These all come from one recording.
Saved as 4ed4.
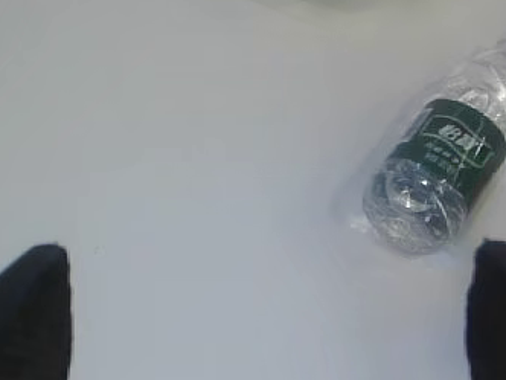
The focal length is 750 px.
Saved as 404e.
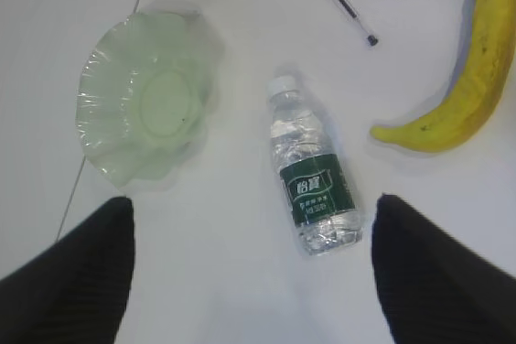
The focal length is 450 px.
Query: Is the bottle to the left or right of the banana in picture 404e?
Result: Left.
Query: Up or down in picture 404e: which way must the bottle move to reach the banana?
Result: Up.
